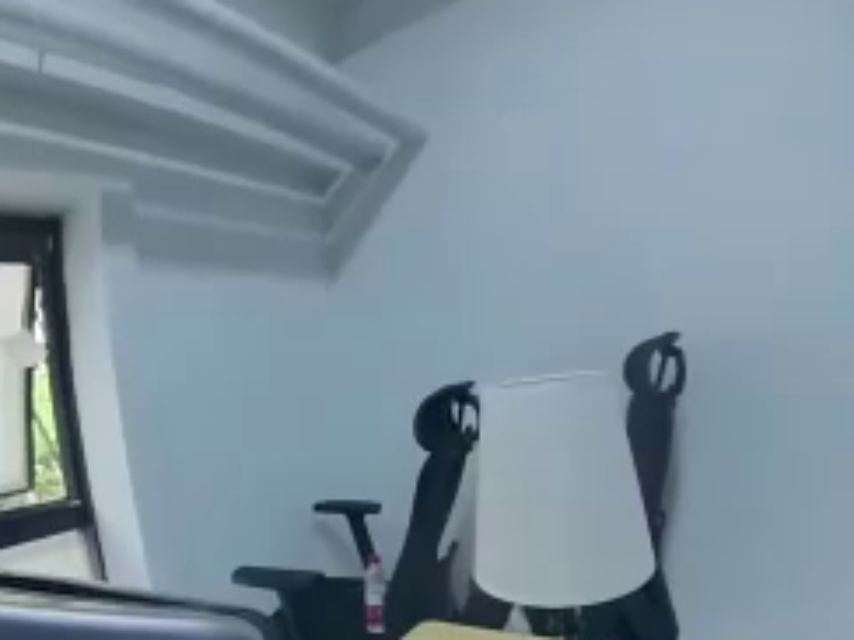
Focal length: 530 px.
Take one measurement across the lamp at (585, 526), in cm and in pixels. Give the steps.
True size ≈ 13.5 cm
Endpoints: (477, 526), (645, 526)
Apparent size = 645 - 477 = 168 px
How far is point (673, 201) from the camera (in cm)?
135.3
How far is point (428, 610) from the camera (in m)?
1.34
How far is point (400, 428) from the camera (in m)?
1.97
